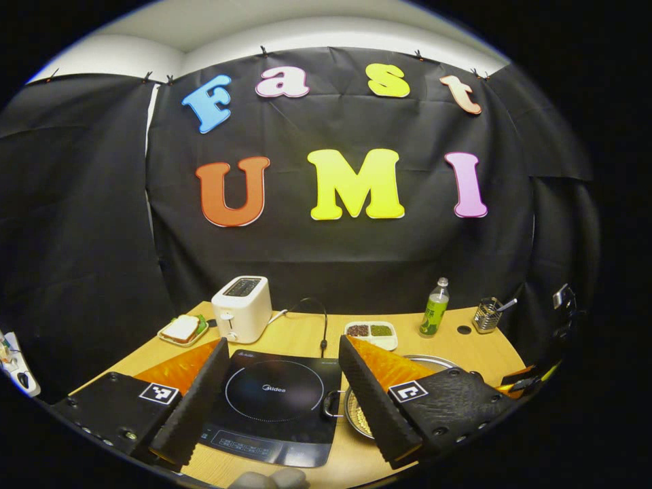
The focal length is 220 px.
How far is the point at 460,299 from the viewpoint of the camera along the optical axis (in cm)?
75.1

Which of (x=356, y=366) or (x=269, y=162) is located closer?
(x=356, y=366)

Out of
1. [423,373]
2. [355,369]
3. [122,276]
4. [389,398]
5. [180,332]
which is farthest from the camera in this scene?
[122,276]

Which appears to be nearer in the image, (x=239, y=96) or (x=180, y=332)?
(x=180, y=332)

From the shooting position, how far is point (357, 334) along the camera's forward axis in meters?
0.575

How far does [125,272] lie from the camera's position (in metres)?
0.578

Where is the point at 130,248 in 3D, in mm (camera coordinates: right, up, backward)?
(-770, -16, -609)

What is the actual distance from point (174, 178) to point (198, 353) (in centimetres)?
90.5

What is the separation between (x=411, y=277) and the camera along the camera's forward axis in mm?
770

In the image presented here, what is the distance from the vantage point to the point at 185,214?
0.737 meters

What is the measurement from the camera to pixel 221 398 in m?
0.279

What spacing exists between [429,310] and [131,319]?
3.529 ft

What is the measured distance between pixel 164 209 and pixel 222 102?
0.585m

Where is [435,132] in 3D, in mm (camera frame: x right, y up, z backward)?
(445, 483, -659)

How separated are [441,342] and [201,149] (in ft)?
3.705

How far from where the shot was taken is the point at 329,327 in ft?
2.088

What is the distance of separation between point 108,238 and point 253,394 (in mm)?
798

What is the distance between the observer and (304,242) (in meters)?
0.755

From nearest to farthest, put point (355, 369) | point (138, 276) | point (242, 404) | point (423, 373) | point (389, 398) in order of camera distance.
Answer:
point (389, 398)
point (423, 373)
point (355, 369)
point (242, 404)
point (138, 276)

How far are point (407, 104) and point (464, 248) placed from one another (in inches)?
26.01

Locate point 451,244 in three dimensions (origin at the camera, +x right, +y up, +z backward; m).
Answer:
(0.487, 0.004, -0.735)

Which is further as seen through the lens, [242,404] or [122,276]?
[122,276]

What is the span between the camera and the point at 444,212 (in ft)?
2.352
